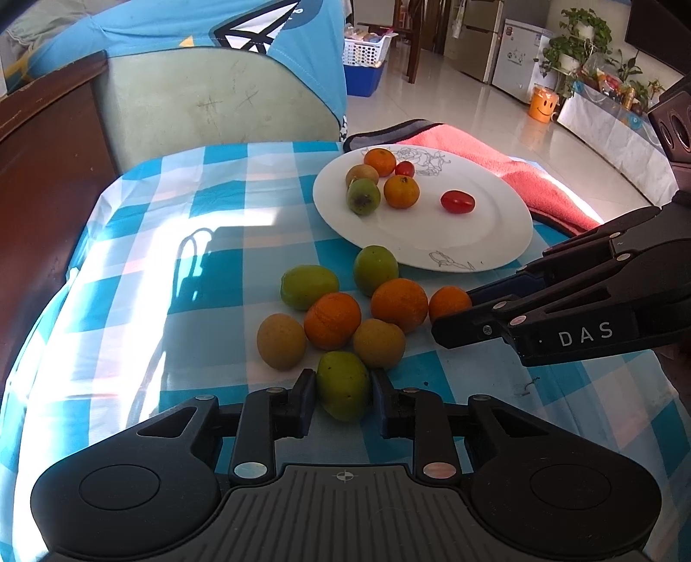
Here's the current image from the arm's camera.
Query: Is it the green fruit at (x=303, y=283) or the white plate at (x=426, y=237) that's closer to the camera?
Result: Closer: the green fruit
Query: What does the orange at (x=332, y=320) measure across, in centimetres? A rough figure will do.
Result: I'd estimate 3 cm.
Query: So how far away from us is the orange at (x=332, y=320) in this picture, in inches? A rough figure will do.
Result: Roughly 7 in from the viewpoint.
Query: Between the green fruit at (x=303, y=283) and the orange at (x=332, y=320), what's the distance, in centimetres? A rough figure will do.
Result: I get 3 cm.
